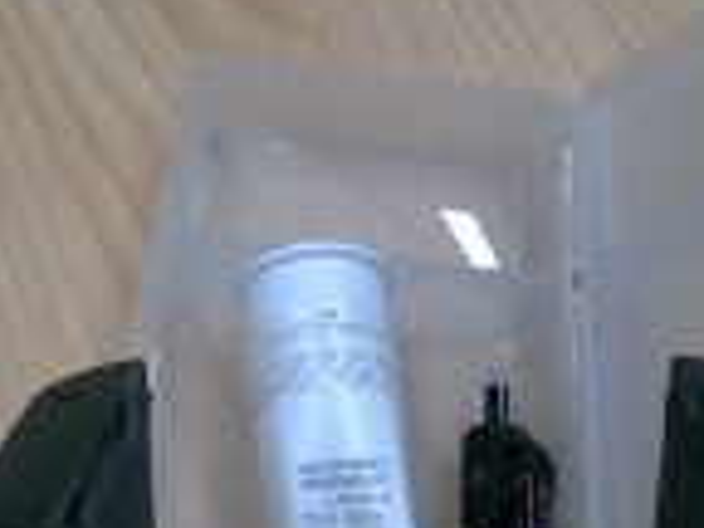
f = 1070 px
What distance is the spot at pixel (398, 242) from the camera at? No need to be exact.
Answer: 20cm
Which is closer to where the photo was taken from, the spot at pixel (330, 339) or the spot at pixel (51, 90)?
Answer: the spot at pixel (330, 339)
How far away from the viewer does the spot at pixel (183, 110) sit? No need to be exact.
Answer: 22cm
